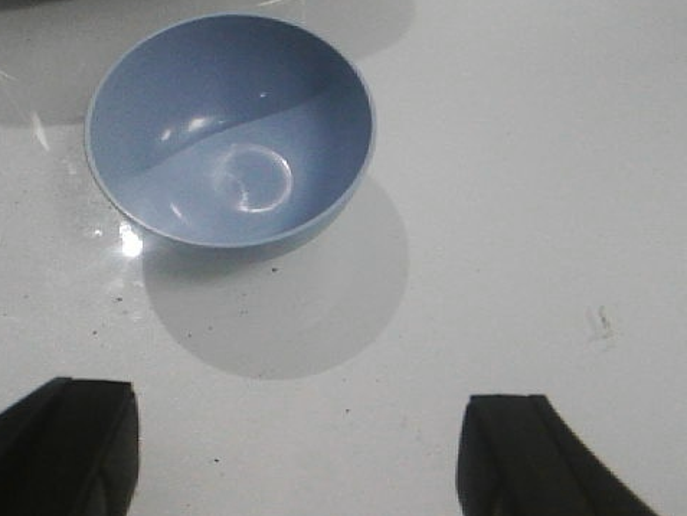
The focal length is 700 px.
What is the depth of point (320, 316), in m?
0.35
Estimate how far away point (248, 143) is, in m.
0.38
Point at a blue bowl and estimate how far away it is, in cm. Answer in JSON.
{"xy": [231, 124], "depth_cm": 38.5}
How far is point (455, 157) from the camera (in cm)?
38.8
